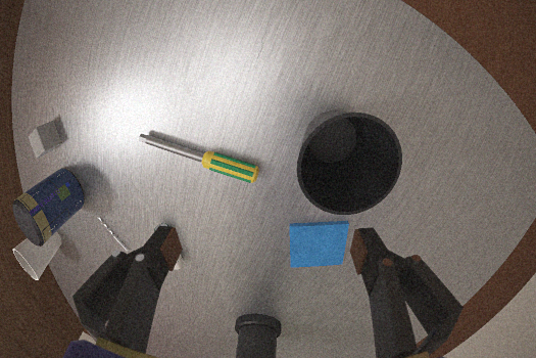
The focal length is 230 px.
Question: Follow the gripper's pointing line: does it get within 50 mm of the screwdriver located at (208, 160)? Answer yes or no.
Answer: No.

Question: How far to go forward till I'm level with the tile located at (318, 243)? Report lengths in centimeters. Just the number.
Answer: 12.6

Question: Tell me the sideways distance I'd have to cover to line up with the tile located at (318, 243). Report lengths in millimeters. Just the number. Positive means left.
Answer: -55

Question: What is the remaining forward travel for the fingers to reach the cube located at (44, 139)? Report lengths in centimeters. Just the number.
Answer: 10.8

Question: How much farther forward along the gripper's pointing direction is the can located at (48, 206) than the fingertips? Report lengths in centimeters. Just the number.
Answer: 6.3

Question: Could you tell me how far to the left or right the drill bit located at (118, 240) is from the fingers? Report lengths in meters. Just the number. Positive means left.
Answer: +0.253

